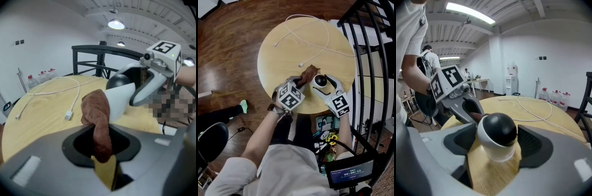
closer to camera (the brown cloth at pixel (x=96, y=111) vs the surface at (x=105, y=51)) ... brown cloth at pixel (x=96, y=111)
the surface at (x=75, y=84) to the brown cloth at pixel (x=96, y=111) dist (millimetres) ... 235
depth reading for the surface at (x=132, y=125) (millimetres) ... 146
the surface at (x=53, y=63) vs the surface at (x=141, y=92) closest ... surface at (x=141, y=92)
the surface at (x=121, y=57) observed depth (millimetres) ... 4019
camera-to-surface at (x=75, y=84) distance (millimetres) ... 283
the surface at (x=138, y=111) distance from lens (millimetres) ... 189
